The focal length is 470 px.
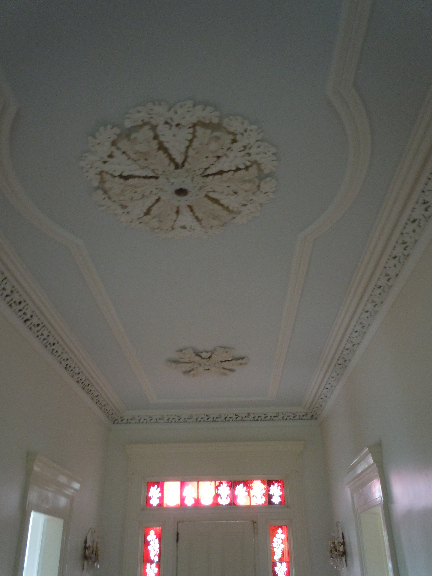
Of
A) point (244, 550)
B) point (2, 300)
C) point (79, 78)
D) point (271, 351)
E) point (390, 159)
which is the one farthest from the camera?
point (244, 550)

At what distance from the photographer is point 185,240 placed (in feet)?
11.3

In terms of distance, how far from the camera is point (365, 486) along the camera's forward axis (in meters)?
4.46

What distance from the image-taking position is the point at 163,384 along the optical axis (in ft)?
19.7

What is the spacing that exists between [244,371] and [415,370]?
2.74 m

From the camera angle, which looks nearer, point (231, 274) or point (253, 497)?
point (231, 274)

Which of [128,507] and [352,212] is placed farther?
[128,507]

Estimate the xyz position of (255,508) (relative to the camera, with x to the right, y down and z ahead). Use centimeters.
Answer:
(54, 300, 648)

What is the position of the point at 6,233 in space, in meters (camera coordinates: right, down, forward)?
(-1.45, -0.38, 3.29)

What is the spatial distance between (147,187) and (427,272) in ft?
5.97

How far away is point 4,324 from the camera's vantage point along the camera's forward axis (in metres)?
3.82

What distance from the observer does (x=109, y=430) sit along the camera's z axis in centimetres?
705

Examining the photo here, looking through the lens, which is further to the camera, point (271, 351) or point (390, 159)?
point (271, 351)

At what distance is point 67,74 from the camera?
230 cm

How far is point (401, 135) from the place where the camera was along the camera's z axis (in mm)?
2604

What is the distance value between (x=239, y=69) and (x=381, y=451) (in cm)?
324

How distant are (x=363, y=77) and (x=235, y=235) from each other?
4.53 feet

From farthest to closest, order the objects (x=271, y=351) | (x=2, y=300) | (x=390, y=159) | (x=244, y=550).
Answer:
(x=244, y=550), (x=271, y=351), (x=2, y=300), (x=390, y=159)

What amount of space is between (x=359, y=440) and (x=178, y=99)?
3738 mm

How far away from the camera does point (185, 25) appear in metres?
2.11

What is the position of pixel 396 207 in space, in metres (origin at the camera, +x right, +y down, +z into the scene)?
(1.15, -0.51, 3.02)

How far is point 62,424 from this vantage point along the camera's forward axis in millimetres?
5051

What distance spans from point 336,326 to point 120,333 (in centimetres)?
210
